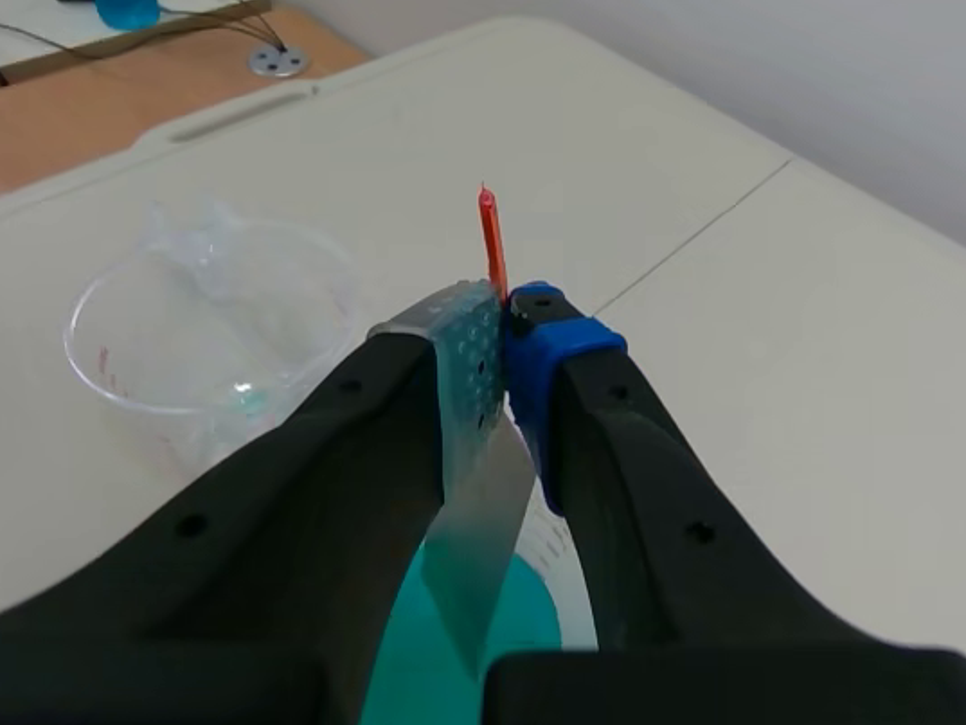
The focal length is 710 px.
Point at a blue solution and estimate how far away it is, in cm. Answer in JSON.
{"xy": [125, 0], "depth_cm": 85.4}
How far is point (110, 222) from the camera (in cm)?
37.4
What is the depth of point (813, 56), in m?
0.54
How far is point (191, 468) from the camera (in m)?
0.29
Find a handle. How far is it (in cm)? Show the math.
Position in the image: (236, 110)
Endpoints: (137, 147), (315, 83)
Size in pixels = √((315 - 137)² + (147 - 83)²) = 189 px
Physical size ≈ 12.5 cm
Distance = focal length · physical size / size in pixels = 710 · 12.5 / 189 = 47.0 cm
